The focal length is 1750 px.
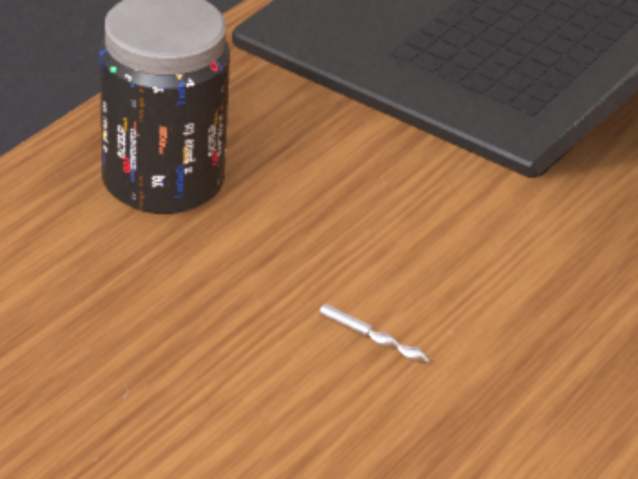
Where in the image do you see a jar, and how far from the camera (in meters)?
(164, 102), 0.993 meters

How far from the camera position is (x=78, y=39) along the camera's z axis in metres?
2.785

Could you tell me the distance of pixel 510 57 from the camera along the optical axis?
1.186m

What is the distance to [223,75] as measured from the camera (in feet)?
3.310

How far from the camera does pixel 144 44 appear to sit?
0.983 metres

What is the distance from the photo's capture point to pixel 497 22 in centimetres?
122.0

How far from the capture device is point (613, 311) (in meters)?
1.011

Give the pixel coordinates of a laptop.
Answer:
(519, 6)
